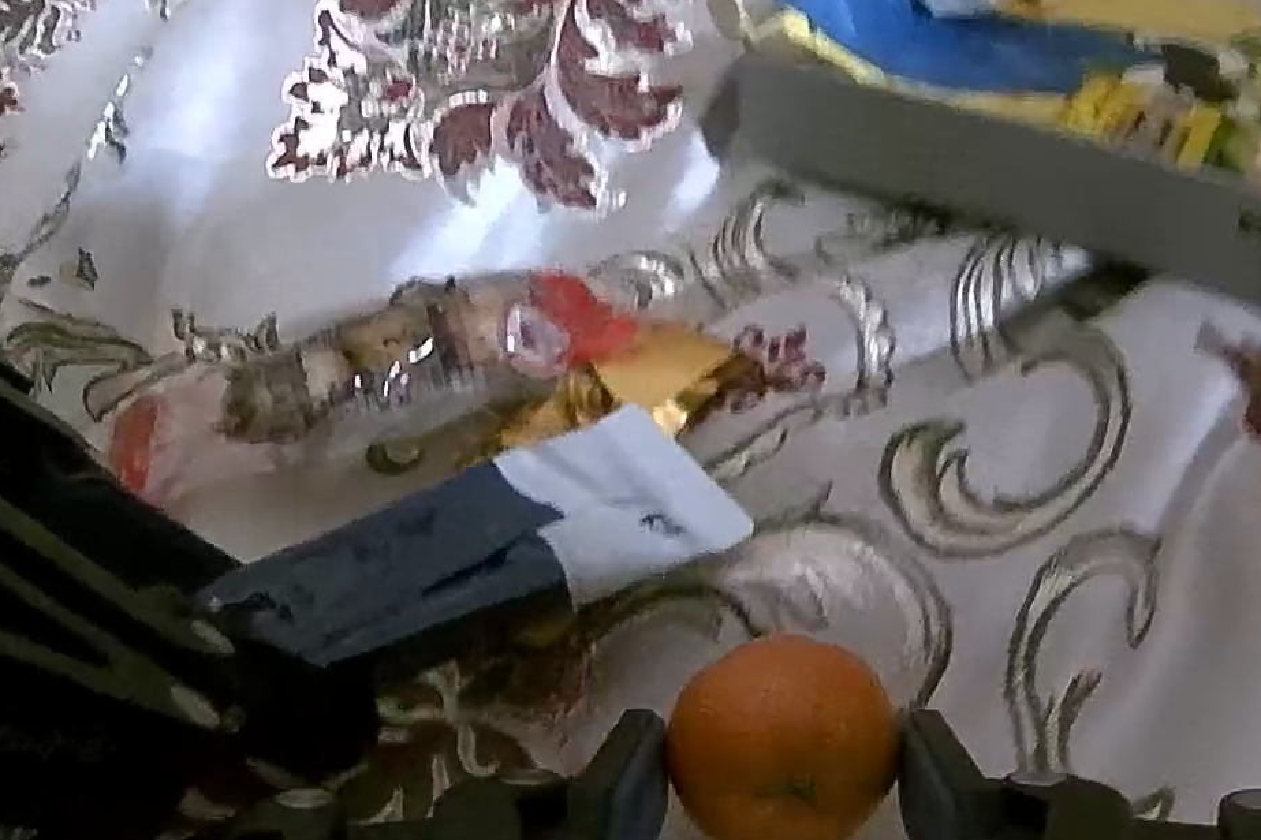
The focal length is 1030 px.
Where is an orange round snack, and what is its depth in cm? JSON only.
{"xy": [783, 742], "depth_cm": 13.0}
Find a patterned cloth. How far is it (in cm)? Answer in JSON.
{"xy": [320, 58], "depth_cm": 29.7}
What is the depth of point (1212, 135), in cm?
28.6
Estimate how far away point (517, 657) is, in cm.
20.0
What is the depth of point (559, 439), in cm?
21.0
